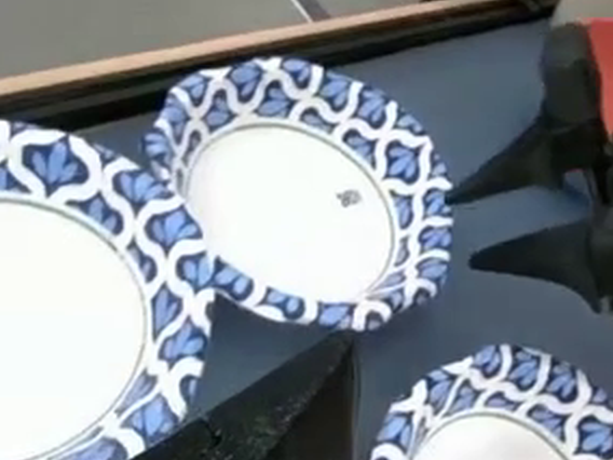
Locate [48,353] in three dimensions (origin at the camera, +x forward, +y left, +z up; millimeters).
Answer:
(356, 117, -58)

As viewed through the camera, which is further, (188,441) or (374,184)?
(374,184)

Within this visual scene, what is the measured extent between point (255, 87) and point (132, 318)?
17.2cm

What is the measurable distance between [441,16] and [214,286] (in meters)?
0.367

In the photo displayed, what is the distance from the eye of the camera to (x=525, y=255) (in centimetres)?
37.9

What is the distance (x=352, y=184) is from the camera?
475 millimetres

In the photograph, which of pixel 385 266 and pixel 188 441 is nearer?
pixel 188 441

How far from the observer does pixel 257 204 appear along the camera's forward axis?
0.440 m

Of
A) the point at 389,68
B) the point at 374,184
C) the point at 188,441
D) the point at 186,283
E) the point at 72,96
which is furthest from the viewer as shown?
the point at 389,68

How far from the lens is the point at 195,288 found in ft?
1.131

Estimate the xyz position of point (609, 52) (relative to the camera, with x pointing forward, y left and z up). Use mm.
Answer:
(556, -255, 151)

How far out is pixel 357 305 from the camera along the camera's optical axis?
0.375 meters

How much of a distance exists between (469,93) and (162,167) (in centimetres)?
29.1

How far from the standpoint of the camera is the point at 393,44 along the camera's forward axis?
0.572m

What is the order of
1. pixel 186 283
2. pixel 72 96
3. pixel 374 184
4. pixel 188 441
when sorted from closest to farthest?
pixel 188 441
pixel 186 283
pixel 72 96
pixel 374 184

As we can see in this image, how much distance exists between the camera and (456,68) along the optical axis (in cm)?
58.6

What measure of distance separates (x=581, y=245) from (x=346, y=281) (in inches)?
5.66

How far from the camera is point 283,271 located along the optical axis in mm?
419

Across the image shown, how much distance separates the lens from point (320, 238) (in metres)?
0.440

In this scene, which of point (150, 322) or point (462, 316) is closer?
point (150, 322)

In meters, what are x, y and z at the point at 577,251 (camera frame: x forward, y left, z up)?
(0.360, -0.146, -0.012)

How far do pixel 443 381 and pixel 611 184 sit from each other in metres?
0.134

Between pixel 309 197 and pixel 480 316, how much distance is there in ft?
0.442
